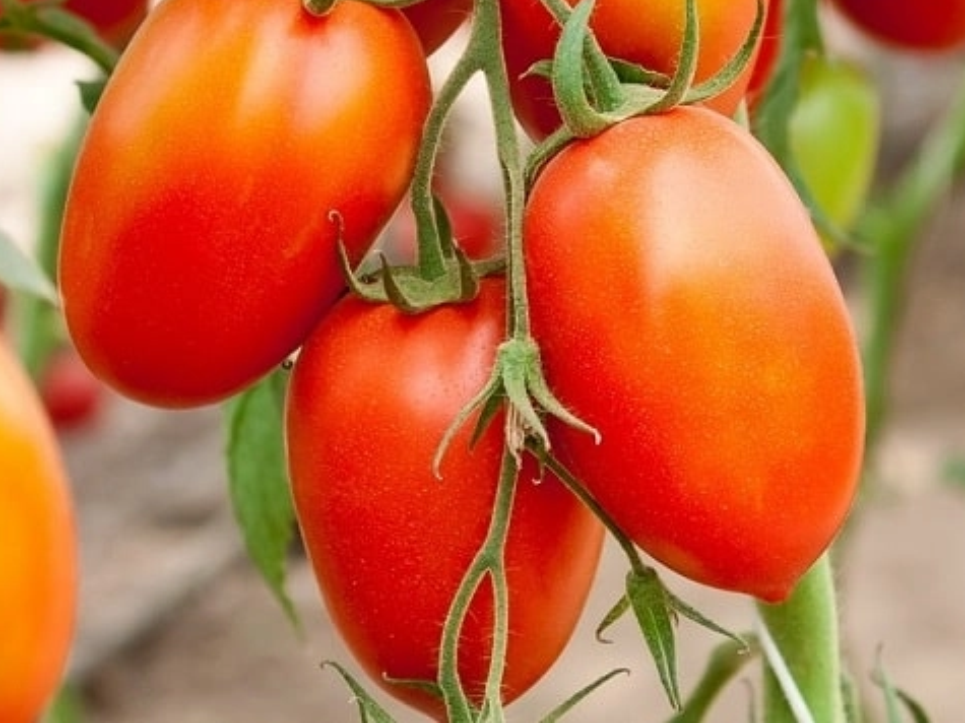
What is the true length of the elongated plum tomato at 697,346, not its size in pixels? -> I'd put the elongated plum tomato at 697,346 at 68 millimeters.
How broad is the elongated plum tomato at 697,346? -> Approximately 41 millimeters.
